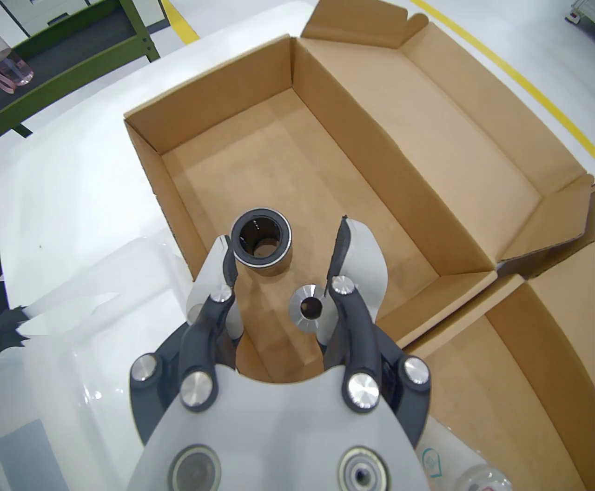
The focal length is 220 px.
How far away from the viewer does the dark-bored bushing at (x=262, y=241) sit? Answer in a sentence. The dark-bored bushing at (x=262, y=241) is at a depth of 8.8 inches.
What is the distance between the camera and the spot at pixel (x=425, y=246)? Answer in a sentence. The camera sees the spot at pixel (x=425, y=246) at a depth of 8.8 inches.
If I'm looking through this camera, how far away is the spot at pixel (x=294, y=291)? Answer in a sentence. The spot at pixel (x=294, y=291) appears at a camera distance of 9.0 inches.
